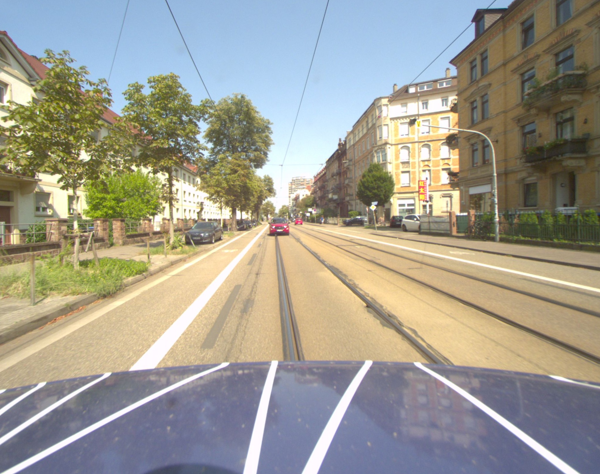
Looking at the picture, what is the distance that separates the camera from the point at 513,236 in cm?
1452

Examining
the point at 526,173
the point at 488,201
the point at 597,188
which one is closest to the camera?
the point at 597,188

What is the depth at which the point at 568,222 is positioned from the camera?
12.1 meters

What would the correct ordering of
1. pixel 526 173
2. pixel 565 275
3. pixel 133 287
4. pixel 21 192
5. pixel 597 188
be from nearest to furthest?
pixel 133 287 → pixel 565 275 → pixel 21 192 → pixel 597 188 → pixel 526 173

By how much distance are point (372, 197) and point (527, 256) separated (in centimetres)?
2962

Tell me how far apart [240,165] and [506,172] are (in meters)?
23.2

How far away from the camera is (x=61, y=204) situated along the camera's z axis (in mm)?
17741

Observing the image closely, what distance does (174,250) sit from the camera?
41.0ft

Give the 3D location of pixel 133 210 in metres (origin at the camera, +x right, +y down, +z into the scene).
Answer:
(-13.03, -2.02, 20.38)

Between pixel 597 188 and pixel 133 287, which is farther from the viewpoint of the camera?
pixel 597 188

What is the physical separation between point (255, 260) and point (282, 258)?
1160 mm

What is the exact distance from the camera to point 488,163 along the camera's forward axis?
76.0 ft

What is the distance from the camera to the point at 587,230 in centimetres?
1133

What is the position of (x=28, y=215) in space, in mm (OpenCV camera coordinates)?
(-16400, -1250, 15217)

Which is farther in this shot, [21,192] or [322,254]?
[21,192]

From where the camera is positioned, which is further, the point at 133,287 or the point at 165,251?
the point at 165,251

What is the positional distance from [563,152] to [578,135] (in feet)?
4.70

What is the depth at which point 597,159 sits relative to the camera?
16100 millimetres

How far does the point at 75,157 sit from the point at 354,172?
189ft

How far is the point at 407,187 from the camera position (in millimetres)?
43963

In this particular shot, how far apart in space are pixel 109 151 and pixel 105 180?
79 cm

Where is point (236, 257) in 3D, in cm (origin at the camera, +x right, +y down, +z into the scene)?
(-283, 89, 1186)

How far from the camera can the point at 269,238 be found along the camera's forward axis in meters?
21.6
